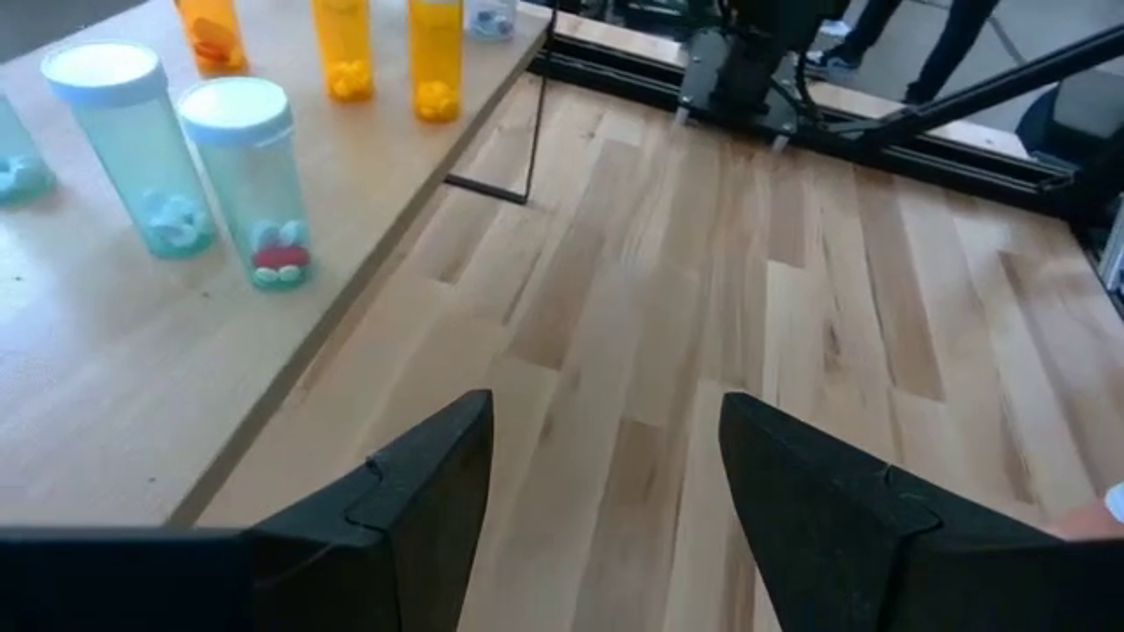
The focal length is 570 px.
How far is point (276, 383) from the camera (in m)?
0.168
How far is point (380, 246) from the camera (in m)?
0.214
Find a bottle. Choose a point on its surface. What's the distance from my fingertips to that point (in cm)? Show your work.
Where the fingertips would meet: at (618, 420), depth ≈ 11.0 cm
Bottle: at (353, 34), depth ≈ 24.8 cm
Forward = object depth - fingertip depth = 24.8 - 11.0 = 13.8 cm
Right of the fingertips ≈ -10.3 cm
Down from the fingertips ≈ -14.5 cm
Distance = √(forward² + right² + down²) = √(13.8² + (-10.3)² + (-14.5)²) = 22.5 cm
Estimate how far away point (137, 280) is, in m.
0.182
